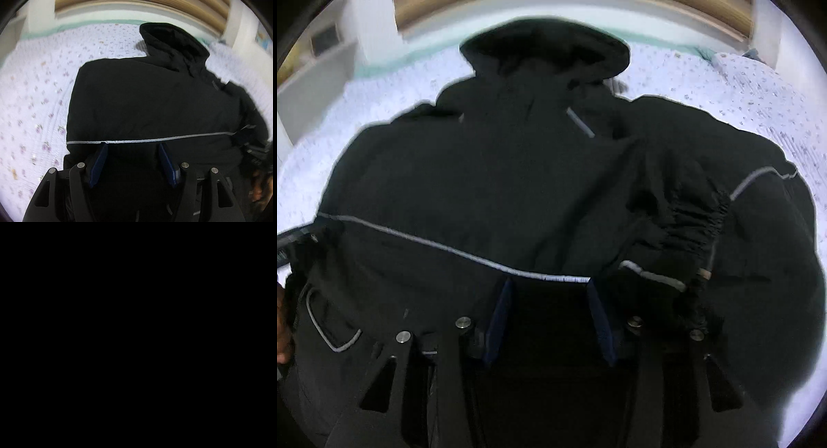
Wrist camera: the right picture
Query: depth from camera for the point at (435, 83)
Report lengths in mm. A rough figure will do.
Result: 372 millimetres
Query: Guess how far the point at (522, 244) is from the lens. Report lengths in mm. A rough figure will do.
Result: 135 millimetres
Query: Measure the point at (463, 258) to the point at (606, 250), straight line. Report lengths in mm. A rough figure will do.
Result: 94 millimetres
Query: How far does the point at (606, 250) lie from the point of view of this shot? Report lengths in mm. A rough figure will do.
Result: 129 millimetres
